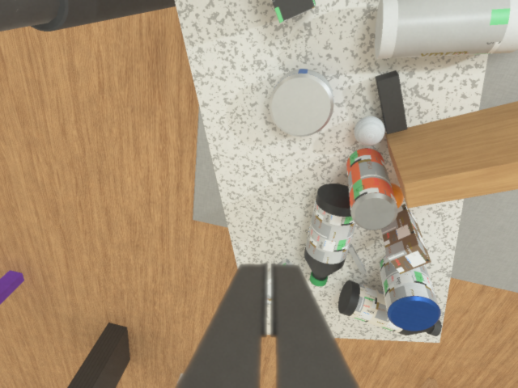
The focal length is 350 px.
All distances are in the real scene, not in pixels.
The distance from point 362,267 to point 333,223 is 15.8cm.
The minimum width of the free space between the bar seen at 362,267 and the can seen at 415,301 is 2.3cm.
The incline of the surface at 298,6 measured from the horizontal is 0 degrees.
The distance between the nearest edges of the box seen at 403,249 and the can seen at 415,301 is 3.9cm.
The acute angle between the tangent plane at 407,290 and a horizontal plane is 90 degrees.
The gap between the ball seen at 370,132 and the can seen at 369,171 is 1.2cm.
